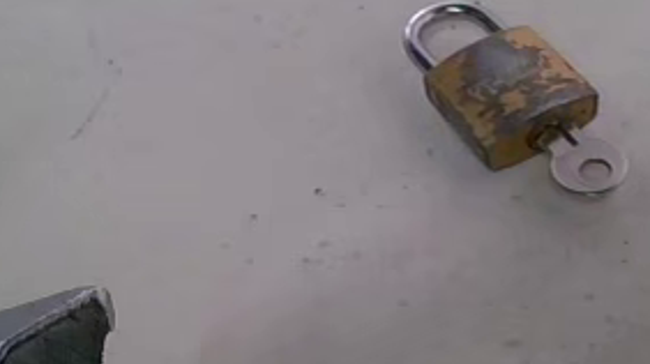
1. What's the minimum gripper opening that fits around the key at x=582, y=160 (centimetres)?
I'd say 1.5 cm.
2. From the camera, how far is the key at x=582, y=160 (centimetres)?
Approximately 16.0 cm.
